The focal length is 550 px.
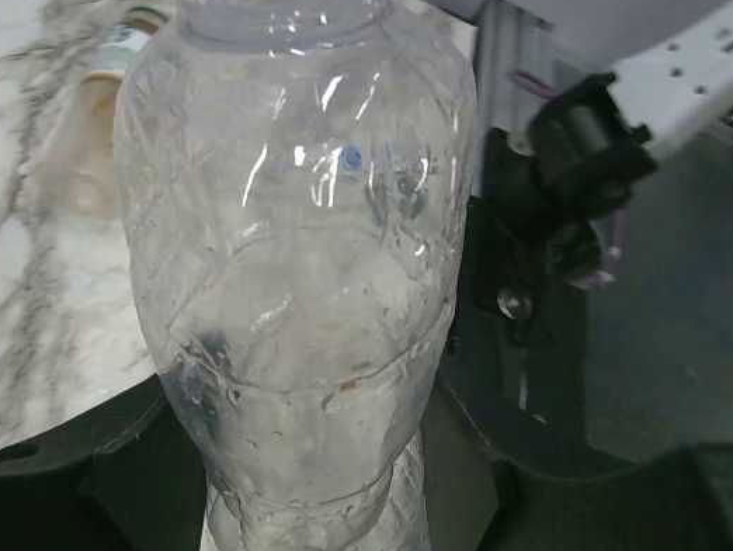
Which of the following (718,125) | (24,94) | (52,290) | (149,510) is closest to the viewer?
(149,510)

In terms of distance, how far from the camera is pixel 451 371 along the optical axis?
4.68 inches

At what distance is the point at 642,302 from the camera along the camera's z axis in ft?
1.752

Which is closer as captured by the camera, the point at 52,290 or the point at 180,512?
the point at 180,512

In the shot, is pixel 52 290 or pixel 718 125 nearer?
pixel 52 290

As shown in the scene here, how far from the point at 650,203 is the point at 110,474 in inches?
25.30

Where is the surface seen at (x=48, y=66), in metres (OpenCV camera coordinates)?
(-0.236, -0.155, 0.396)

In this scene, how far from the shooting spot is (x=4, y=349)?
308 mm

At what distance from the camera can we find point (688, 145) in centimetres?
68.5

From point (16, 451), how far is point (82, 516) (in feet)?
0.058

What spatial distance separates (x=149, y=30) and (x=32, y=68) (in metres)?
0.093

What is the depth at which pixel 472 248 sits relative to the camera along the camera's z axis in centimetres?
47.4

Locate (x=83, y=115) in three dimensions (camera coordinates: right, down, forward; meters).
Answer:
(-0.178, -0.100, 0.338)

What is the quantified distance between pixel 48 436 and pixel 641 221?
0.611 meters

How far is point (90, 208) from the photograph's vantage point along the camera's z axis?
35.9cm

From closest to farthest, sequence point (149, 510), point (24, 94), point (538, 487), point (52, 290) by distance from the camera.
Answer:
point (538, 487)
point (149, 510)
point (52, 290)
point (24, 94)

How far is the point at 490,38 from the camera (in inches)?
24.60

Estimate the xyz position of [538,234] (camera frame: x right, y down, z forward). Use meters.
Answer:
(0.146, -0.035, 0.475)

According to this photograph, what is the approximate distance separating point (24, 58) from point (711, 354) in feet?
2.123

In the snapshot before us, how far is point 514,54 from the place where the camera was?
629 mm

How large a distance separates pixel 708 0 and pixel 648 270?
1.036 feet

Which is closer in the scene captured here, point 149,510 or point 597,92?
point 149,510

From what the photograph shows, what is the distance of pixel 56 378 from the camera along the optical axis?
0.313m
